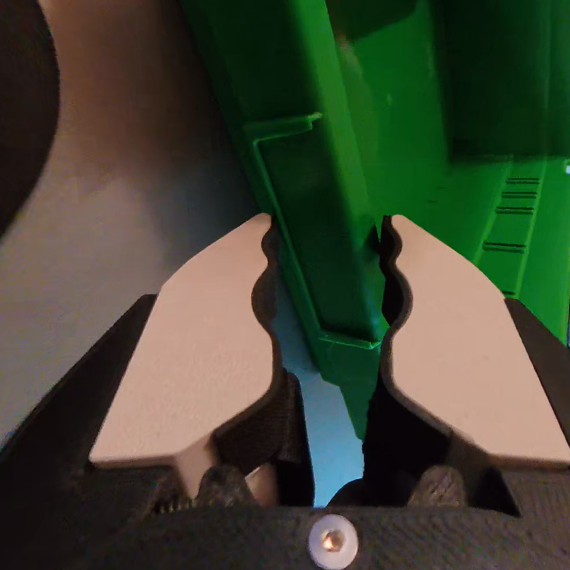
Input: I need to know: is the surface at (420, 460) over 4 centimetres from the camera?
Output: yes
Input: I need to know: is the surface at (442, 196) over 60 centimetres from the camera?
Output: no
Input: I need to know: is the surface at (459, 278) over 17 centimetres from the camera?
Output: no
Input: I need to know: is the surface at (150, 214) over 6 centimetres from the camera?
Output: yes
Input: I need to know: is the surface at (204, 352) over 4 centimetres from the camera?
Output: yes
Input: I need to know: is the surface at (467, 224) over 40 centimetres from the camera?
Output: no
